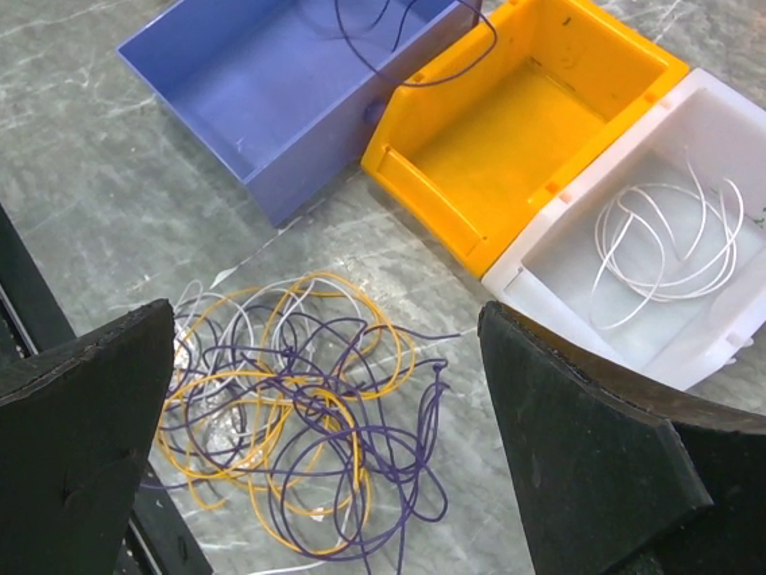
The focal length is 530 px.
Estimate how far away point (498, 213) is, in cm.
38.9
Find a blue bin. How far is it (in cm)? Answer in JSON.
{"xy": [248, 58], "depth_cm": 46.7}
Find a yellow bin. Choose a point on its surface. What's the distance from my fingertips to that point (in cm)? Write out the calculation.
Where the fingertips would meet: pixel (325, 314), depth ≈ 14.9 cm
Yellow bin: pixel (474, 150), depth ≈ 41.0 cm
Forward = object depth − fingertip depth = 41.0 − 14.9 = 26.1 cm
Right of the fingertips ≈ 10.5 cm
Down from the fingertips ≈ -9.4 cm
Straight-line distance = √(forward² + right² + down²) = √(26.1² + 10.5² + (-9.4)²) = 29.7 cm
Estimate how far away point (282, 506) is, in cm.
34.0
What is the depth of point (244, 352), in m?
0.380
